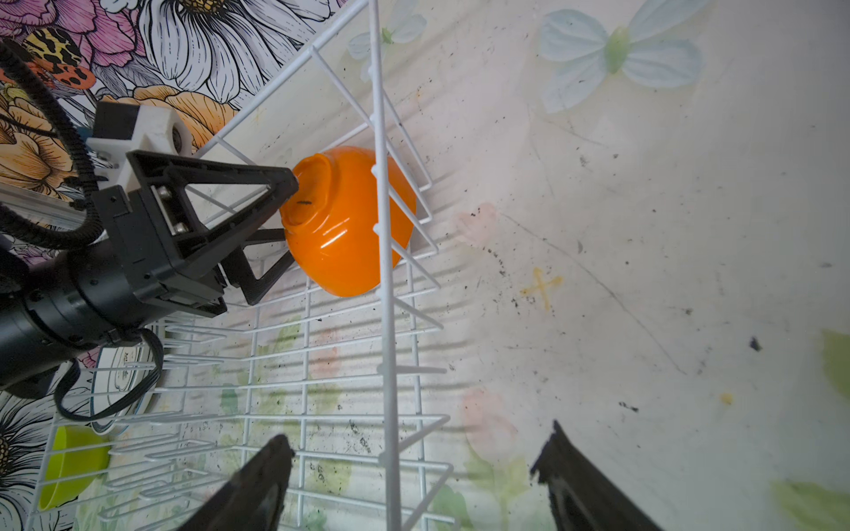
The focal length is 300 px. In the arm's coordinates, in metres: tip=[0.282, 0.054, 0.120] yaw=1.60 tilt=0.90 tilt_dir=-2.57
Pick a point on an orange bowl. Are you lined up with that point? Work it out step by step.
Orange bowl: pixel (329, 216)
Spot straight below the gripper: (511, 409)
Gap right in the picture ≈ -0.090 m
Gap up in the picture ≈ 0.116 m
Picture right, in the arm's axes = (cos(yaw), sin(yaw)) = (cos(1.60), sin(1.60)) = (-0.029, 1.000)
Picture up, in the arm's axes = (-sin(yaw), cos(yaw)) = (-1.000, -0.029)
Move = gap right · picture right + gap up · picture up = -0.090 · (-0.029, 1.000) + 0.116 · (-1.000, -0.029) = (-0.113, -0.093) m
Target = tip + move = (0.282, 0.054) + (-0.113, -0.093) = (0.169, -0.039) m
Length of the move = √((-0.113)² + (-0.093)²) = 0.146 m
Lined up (within 0.02 m)? 0.146 ≥ 0.02, so no
